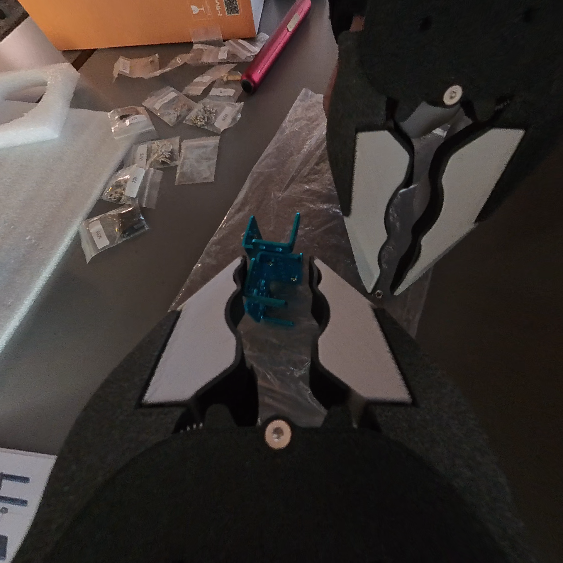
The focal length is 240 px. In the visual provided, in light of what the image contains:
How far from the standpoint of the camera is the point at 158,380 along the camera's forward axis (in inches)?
2.62

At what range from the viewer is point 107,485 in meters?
0.044

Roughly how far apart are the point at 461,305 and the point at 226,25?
0.404 m

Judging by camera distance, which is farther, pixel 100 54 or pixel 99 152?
pixel 100 54

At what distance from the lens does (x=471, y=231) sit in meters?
0.187

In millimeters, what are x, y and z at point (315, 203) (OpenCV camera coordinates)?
(30, -69, 209)

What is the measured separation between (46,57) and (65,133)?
0.608ft

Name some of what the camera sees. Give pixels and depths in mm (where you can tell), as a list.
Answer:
- orange cardboard box (122, 21): 295 mm
- blue metal bracket assembly (271, 283)
- crinkled clear plastic bag (292, 170)
- white foam block (30, 100)
- grey table (76, 335): 186 mm
- small socket-head screw (378, 293)

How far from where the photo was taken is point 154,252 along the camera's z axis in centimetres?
20.7

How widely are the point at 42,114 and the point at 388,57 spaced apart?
353 millimetres

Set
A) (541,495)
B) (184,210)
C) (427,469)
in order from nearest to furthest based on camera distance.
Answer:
(427,469) → (541,495) → (184,210)

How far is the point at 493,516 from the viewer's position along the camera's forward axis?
0.044 m

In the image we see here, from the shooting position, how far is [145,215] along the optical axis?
221mm

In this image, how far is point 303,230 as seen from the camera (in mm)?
201

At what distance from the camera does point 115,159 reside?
0.800 ft

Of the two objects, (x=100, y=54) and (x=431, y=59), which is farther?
(x=100, y=54)

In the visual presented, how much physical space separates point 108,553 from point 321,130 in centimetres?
28.8

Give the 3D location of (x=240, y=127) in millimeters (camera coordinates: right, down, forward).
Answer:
(-44, -163, 250)
